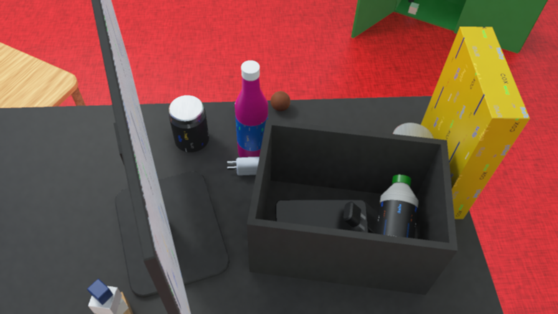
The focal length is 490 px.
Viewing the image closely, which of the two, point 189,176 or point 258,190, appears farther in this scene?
point 189,176

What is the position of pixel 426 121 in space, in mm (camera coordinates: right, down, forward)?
(289, -69, 965)

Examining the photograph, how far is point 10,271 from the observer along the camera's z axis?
2.747ft

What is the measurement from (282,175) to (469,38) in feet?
1.312

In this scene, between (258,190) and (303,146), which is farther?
(303,146)

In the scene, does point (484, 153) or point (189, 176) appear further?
point (189, 176)

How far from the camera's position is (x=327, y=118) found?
1.059 meters

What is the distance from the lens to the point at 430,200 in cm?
83.1

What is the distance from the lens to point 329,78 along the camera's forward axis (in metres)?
2.194

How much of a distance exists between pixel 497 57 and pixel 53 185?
81.4 centimetres

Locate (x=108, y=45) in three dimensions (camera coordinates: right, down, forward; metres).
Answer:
(-0.149, -0.097, 0.431)

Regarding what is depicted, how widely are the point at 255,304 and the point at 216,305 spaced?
0.064m

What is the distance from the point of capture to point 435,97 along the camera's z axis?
3.007 feet

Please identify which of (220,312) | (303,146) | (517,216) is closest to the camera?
(220,312)

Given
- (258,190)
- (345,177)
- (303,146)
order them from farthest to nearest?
(345,177)
(303,146)
(258,190)

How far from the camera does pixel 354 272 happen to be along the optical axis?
796mm

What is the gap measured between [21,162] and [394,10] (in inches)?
78.82

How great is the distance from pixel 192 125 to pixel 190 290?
301 mm

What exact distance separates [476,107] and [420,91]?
1.476m

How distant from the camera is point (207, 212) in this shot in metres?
0.903

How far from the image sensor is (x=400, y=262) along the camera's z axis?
74.7 cm

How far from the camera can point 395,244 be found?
70.3 centimetres

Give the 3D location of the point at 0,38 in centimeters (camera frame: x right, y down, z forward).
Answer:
(-129.3, -55.1, 229.5)
